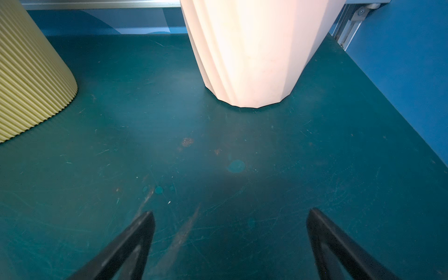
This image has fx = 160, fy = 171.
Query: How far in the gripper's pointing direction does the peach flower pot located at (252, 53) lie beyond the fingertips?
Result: 4.1 in.
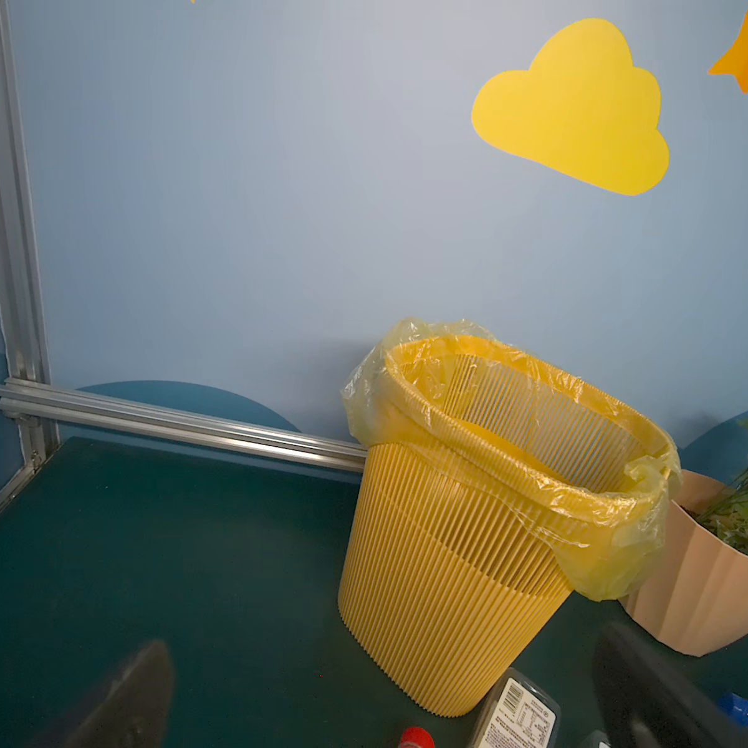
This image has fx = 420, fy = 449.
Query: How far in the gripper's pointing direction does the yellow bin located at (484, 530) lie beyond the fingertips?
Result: 7.4 in.
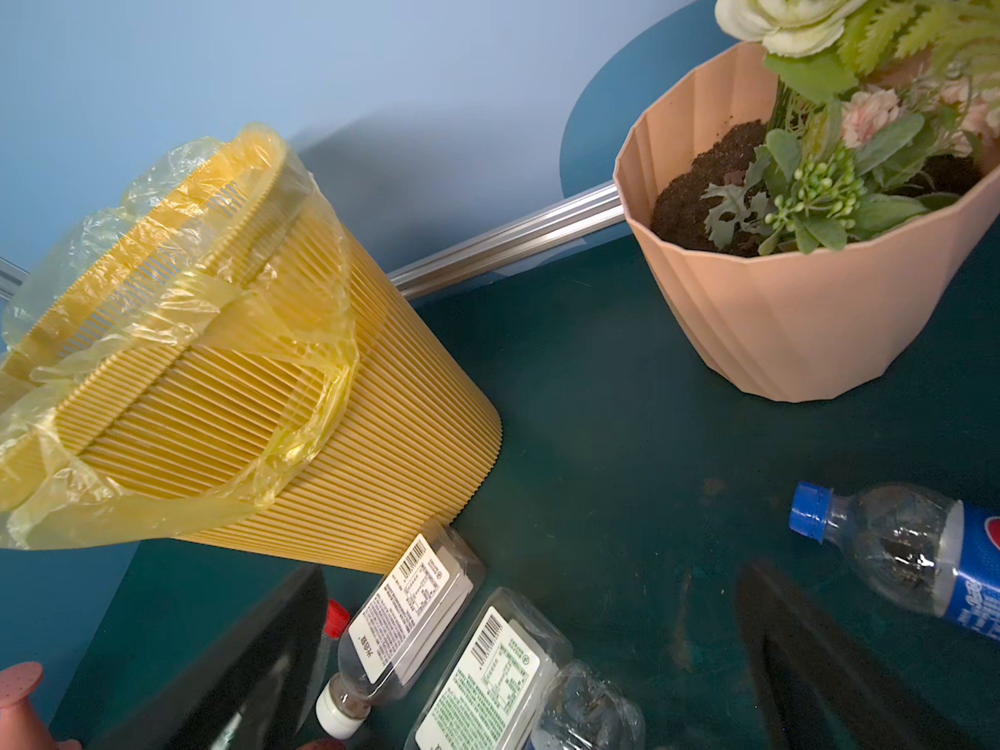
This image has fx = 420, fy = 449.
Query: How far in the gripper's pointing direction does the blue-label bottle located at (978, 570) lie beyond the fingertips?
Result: 2.6 in.
